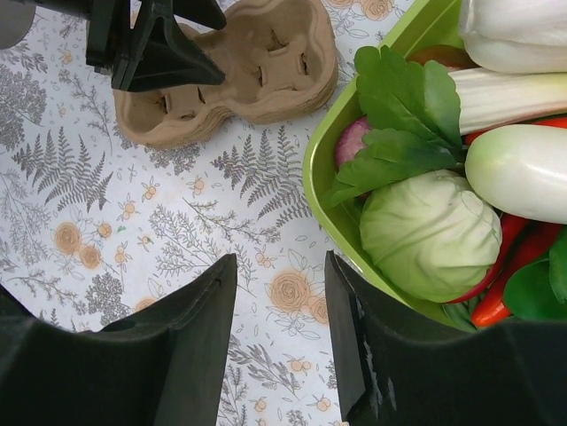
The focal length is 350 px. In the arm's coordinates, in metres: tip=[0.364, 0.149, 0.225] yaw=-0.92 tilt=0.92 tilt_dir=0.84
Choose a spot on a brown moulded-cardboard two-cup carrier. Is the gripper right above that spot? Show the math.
Brown moulded-cardboard two-cup carrier: pixel (275, 51)
Where the gripper would land: (332, 241)
Offset right in the picture ~ -0.051 m
Offset up in the picture ~ 0.185 m
Picture right, in the arm's axes = (cos(yaw), sin(yaw)) = (cos(-0.92), sin(-0.92)) = (0.606, -0.796)
Picture up, in the arm's axes = (-sin(yaw), cos(yaw)) = (0.796, 0.606)
Move = offset right * picture right + offset up * picture up = -0.051 * (0.606, -0.796) + 0.185 * (0.796, 0.606) = (0.116, 0.153) m
Goal = tip + move = (0.364, 0.149) + (0.116, 0.153) = (0.480, 0.302) m
Distance to move = sqrt(0.116**2 + 0.153**2) = 0.192 m
Lined up (within 0.02 m)? 0.192 >= 0.02, so no
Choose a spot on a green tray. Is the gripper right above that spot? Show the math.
Green tray: pixel (428, 24)
Where the gripper would land: (332, 241)
Offset right in the picture ~ 0.084 m
Offset up in the picture ~ 0.176 m
Picture right, in the arm's axes = (cos(yaw), sin(yaw)) = (cos(-0.92), sin(-0.92)) = (0.606, -0.796)
Picture up, in the arm's axes = (-sin(yaw), cos(yaw)) = (0.796, 0.606)
Move = offset right * picture right + offset up * picture up = 0.084 * (0.606, -0.796) + 0.176 * (0.796, 0.606) = (0.191, 0.040) m
Goal = tip + move = (0.364, 0.149) + (0.191, 0.040) = (0.555, 0.189) m
Distance to move = sqrt(0.191**2 + 0.040**2) = 0.195 m
Lined up (within 0.02 m)? 0.195 >= 0.02, so no
